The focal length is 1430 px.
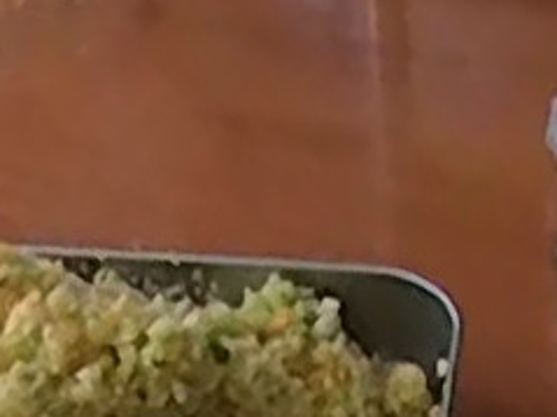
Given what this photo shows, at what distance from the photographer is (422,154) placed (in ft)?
3.161

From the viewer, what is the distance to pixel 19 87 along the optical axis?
0.658m

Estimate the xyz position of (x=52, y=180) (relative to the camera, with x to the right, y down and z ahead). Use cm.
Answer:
(-9.7, -1.2, 61.9)

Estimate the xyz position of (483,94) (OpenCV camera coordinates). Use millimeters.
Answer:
(134, -75, 939)

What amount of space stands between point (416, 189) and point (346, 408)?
567 mm

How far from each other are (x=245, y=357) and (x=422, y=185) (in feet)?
1.965

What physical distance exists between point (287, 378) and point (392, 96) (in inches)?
24.11

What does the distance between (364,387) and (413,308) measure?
0.099 ft

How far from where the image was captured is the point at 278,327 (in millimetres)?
421

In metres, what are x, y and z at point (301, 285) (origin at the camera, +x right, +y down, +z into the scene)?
(0.007, 0.023, 0.435)

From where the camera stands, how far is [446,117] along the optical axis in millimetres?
951

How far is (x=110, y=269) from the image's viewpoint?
454mm

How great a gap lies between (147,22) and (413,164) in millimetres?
336

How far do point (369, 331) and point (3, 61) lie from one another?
317 millimetres

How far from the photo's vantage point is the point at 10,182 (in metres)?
0.621

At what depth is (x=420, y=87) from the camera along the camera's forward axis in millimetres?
969

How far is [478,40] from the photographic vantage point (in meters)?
0.943

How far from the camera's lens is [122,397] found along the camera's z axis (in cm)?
37.3
